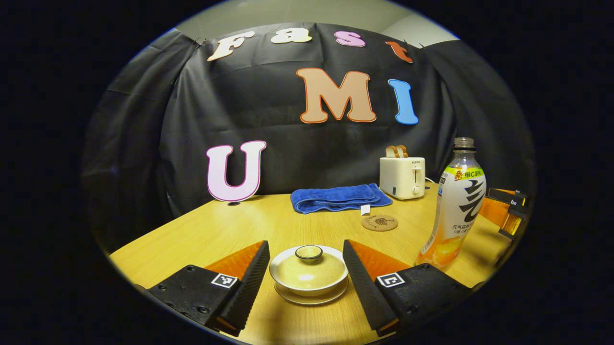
* **the lidded teacup near (307, 273) depth estimate:** 10.1 cm
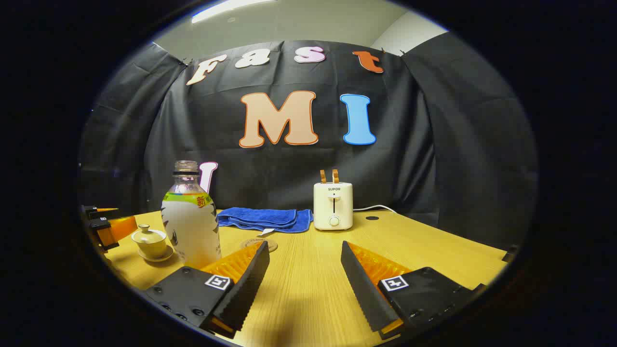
* **the coaster near (273, 246) depth estimate:** 28.8 cm
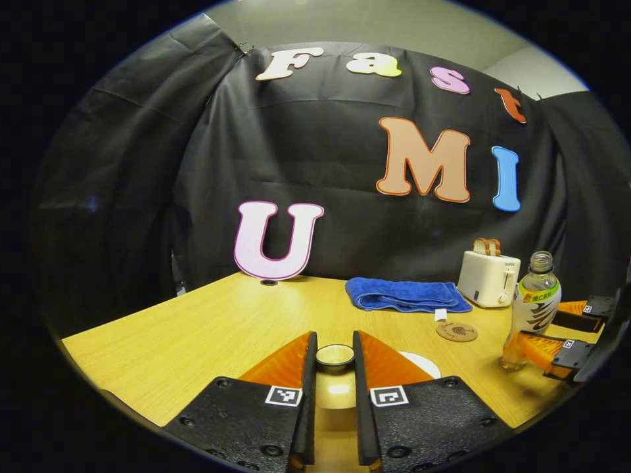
* **the worktop near (179, 341) depth estimate:** 23.6 cm
